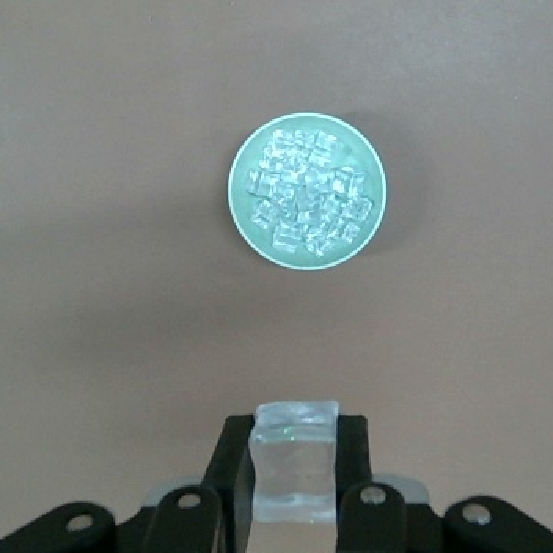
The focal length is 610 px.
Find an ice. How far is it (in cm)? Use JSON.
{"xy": [291, 445], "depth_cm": 14.5}
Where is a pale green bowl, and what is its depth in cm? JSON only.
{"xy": [357, 153], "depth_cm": 53.7}
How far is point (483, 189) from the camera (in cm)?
56.4
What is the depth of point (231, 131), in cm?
55.6
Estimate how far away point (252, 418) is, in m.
0.153
